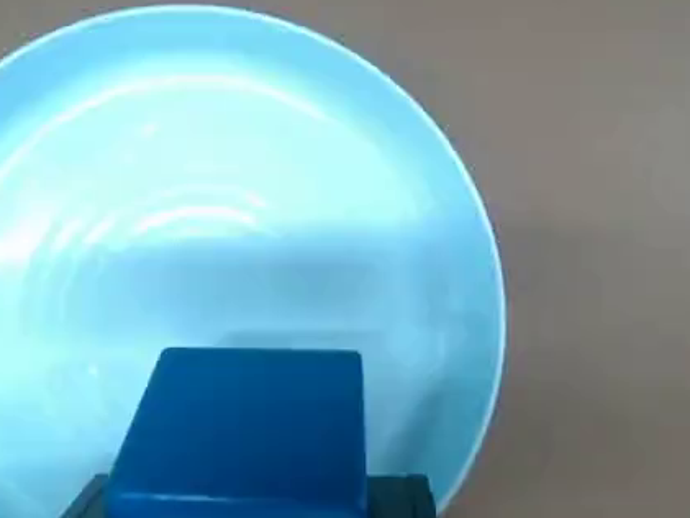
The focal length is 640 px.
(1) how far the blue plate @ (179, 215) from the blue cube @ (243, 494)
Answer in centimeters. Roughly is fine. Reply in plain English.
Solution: From the blue plate @ (179, 215) to the blue cube @ (243, 494) it is 11 centimetres.
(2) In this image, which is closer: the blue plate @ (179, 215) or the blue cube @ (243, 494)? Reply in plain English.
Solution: Comparing how far the blue plate @ (179, 215) and the blue cube @ (243, 494) are from the camera, the nearer is the blue cube.
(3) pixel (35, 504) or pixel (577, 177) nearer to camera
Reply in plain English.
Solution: Of pixel (35, 504) and pixel (577, 177), the shallower in depth is pixel (35, 504).
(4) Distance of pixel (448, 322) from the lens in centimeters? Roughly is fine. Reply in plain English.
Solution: Pixel (448, 322) has a depth from the camera of 21 centimetres.
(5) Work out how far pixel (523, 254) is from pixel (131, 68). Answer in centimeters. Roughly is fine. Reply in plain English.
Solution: Measured in 3D, the distance from pixel (523, 254) to pixel (131, 68) is 14 centimetres.
